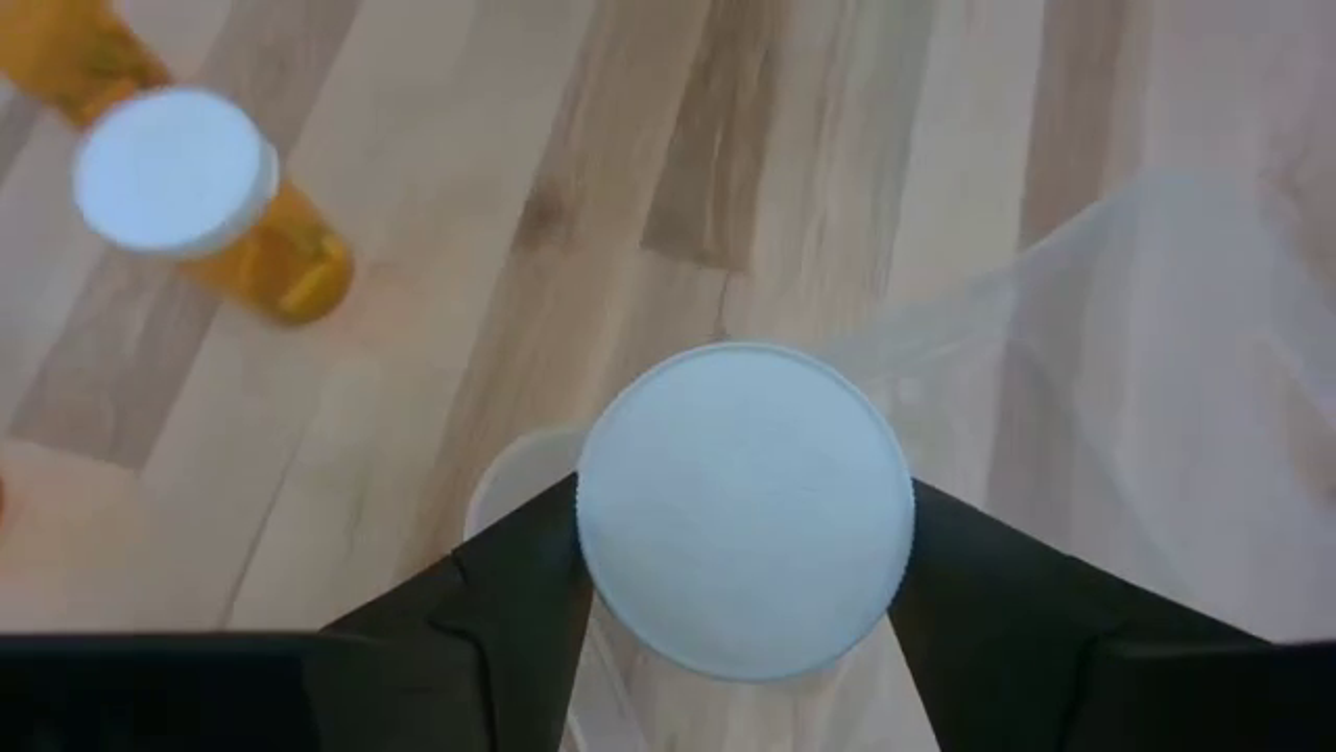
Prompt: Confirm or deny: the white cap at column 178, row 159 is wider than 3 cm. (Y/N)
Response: Y

